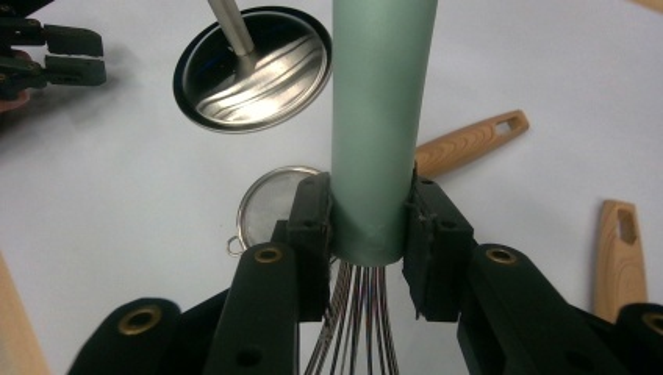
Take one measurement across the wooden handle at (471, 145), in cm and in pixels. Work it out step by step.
Actual span ≈ 2.2 cm
Endpoints: (465, 127), (477, 158)
Apparent span = √((477 - 465)² + (158 - 127)²) = 33 px
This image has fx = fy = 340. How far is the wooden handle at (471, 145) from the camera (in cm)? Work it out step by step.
Distance = focal length × actual span / apparent span = 340 × 2.2 / 33 = 22.7 cm
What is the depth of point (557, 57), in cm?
26.3
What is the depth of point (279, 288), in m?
0.062
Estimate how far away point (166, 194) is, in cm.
25.9
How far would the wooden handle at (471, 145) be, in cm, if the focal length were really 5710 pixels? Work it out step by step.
Distance = focal length × actual span / apparent span = 5710 × 2.2 / 33 = 380.7 cm
